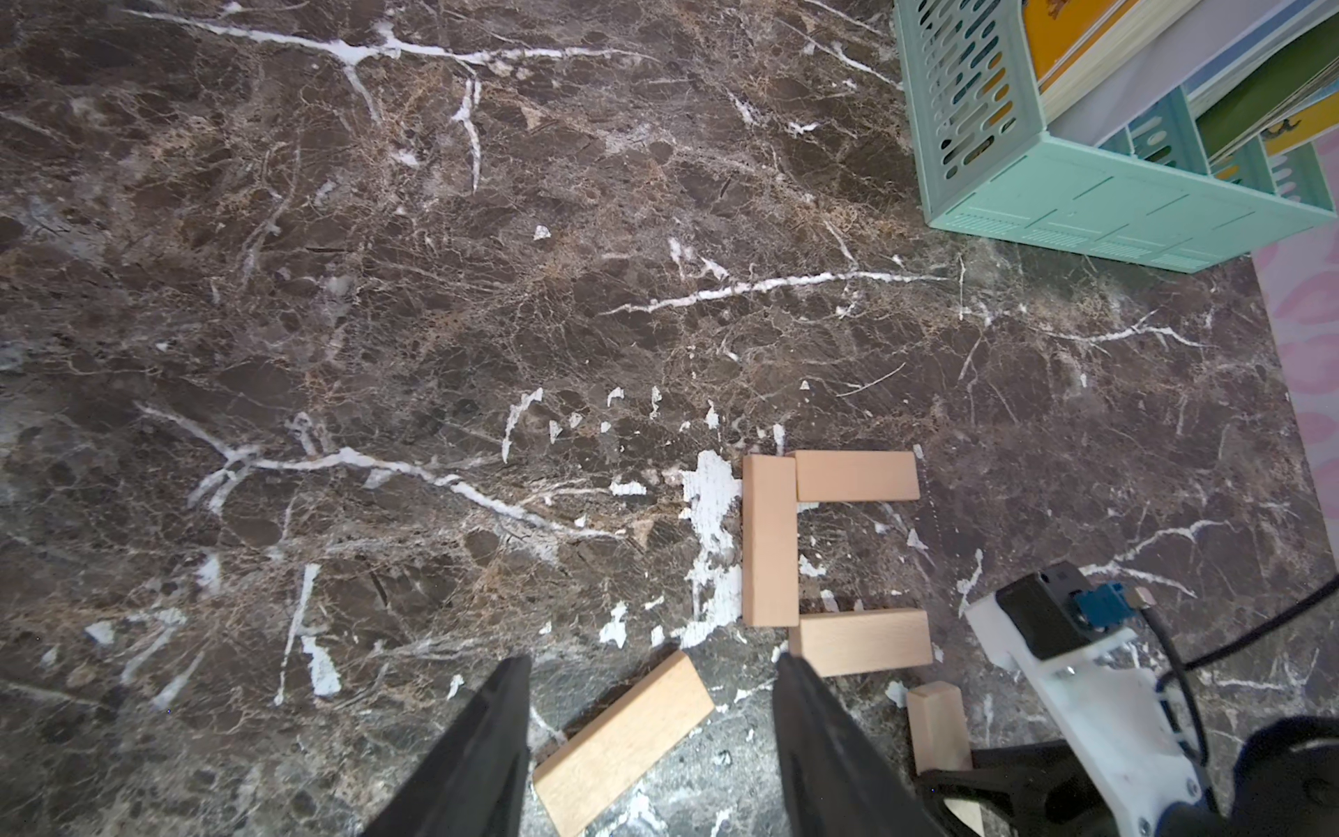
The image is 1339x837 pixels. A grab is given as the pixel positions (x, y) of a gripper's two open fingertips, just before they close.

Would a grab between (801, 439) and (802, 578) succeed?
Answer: Yes

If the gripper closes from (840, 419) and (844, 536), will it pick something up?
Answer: Yes

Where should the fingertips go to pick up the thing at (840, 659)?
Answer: [[725, 558], [804, 555]]

